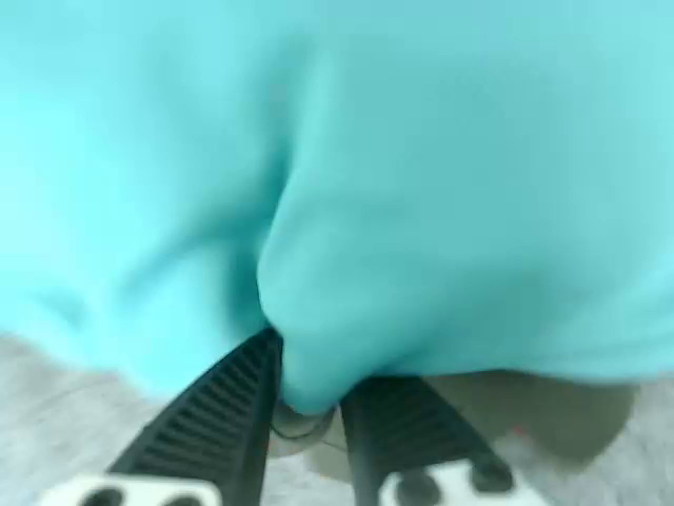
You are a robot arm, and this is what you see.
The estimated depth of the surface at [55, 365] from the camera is 0.22 metres.
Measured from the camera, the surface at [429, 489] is 0.07 metres away.
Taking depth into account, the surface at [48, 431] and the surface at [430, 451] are 0.22 metres apart.
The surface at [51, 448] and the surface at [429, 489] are 0.23 metres apart.
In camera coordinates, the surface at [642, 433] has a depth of 0.23 metres.
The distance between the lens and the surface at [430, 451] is 0.08 metres.
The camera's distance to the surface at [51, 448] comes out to 0.24 metres.
